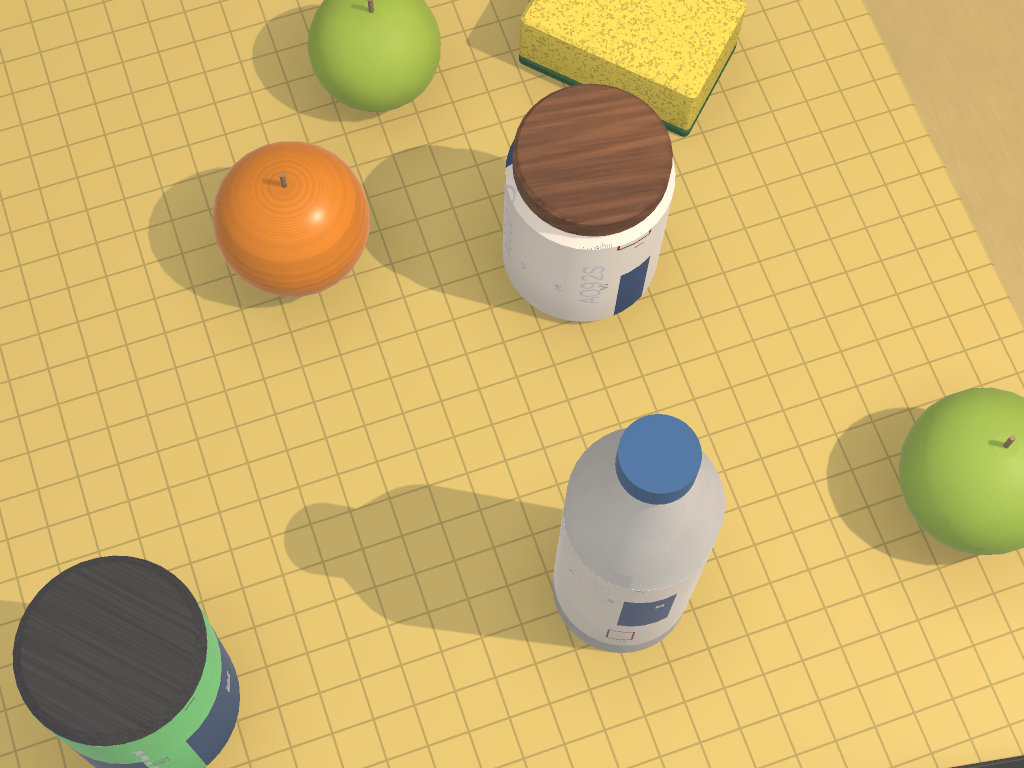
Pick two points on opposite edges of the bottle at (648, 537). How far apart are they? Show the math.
Physical size ≈ 5.9 cm
Endpoints: (565, 501), (705, 563)
Size in pixels = √((705 - 565)² + (563 - 501)²) = 153 px
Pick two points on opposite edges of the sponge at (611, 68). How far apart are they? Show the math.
Physical size ≈ 9.7 cm
Endpoints: (532, 68), (724, 68)
Size in pixels = 724 - 532 = 192 px
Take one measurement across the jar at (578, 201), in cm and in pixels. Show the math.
Physical size ≈ 7.3 cm
Endpoints: (504, 198), (669, 206)
Size in pixels = √((669 - 504)² + (206 - 198)²) = 165 px
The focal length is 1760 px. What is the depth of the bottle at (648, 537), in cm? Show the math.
Depth = focal length · physical size / size in pixels = 1760 · 5.9 / 153 = 67.9 cm
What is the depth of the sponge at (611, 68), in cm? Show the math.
Depth = focal length · physical size / size in pixels = 1760 · 9.7 / 192 = 88.9 cm
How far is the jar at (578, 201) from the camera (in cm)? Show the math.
Depth = focal length · physical size / size in pixels = 1760 · 7.3 / 165 = 77.9 cm
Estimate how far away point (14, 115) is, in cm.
87.7
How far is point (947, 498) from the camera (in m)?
0.755
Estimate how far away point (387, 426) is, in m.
0.821
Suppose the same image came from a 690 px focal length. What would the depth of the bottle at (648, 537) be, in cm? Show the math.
Depth = focal length · physical size / size in pixels = 690 · 5.9 / 153 = 26.6 cm
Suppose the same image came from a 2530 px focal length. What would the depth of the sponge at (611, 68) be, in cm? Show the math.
Depth = focal length · physical size / size in pixels = 2530 · 9.7 / 192 = 127.8 cm
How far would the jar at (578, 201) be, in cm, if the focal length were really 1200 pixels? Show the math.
Depth = focal length · physical size / size in pixels = 1200 · 7.3 / 165 = 53.1 cm
